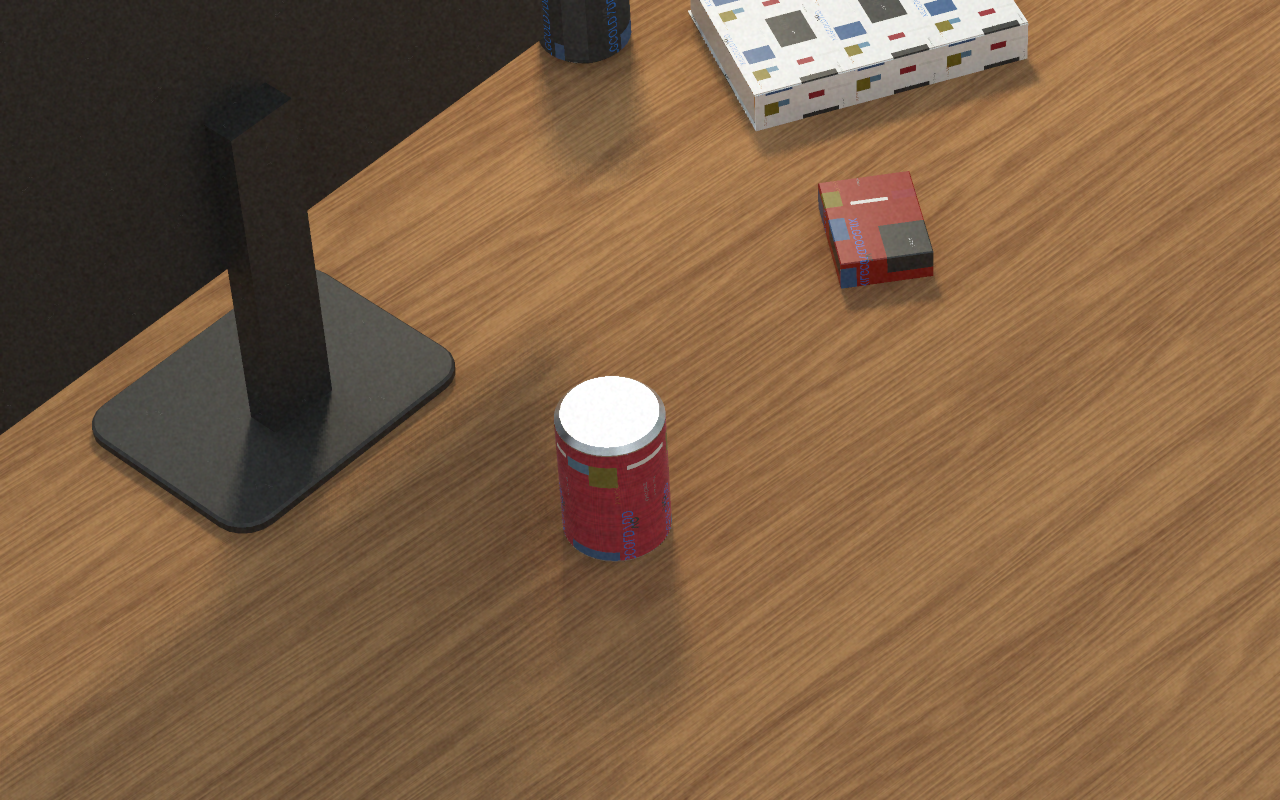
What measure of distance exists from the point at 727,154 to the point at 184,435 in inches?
18.72

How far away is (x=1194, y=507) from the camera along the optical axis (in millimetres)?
2813

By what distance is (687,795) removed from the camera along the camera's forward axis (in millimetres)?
2656

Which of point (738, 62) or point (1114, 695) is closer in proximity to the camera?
point (1114, 695)

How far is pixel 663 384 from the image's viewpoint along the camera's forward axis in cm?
291.9

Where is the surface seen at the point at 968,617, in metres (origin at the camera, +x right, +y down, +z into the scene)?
(0.217, 0.144, 2.752)

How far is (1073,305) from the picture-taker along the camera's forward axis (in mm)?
2957

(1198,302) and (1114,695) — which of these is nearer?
(1114,695)

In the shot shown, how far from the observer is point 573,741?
2.692 m

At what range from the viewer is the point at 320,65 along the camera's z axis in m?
2.777

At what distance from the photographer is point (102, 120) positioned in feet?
8.636

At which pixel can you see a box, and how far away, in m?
(875,229), 2.986 m

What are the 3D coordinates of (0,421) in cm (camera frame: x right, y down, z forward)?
(-41.4, 1.4, 269.5)

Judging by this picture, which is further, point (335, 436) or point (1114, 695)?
point (335, 436)

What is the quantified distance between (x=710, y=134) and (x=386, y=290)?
283 mm

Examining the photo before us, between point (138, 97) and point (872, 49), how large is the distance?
0.678 meters

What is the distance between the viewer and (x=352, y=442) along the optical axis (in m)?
2.879

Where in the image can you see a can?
(613, 468)

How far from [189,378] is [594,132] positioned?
15.07 inches
